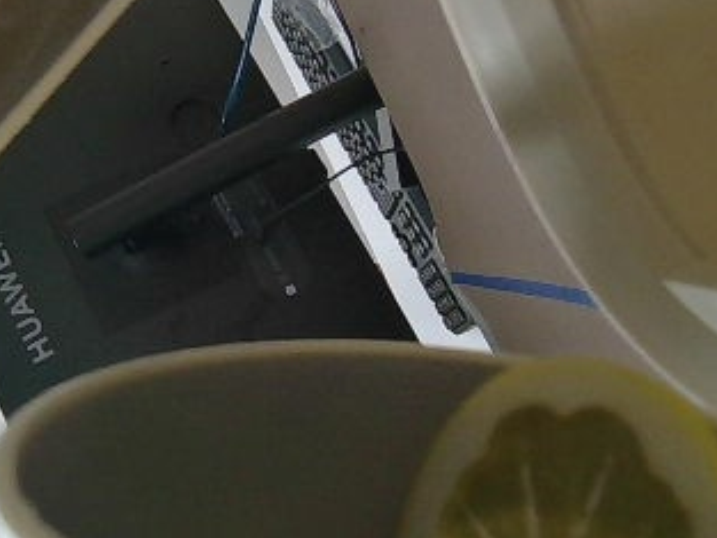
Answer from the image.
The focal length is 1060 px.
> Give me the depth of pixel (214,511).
It's 15.1 centimetres away.
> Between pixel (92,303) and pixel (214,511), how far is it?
I get 70.8 centimetres.
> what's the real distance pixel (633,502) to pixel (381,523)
Around 4.2 centimetres, point to point.
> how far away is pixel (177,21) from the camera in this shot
Around 92.7 centimetres.
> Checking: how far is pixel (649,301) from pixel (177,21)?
Straight line: 80.1 centimetres.
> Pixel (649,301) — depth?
18.8 centimetres from the camera.
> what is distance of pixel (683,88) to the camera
Pixel (683,88) sits about 19.3 centimetres away.
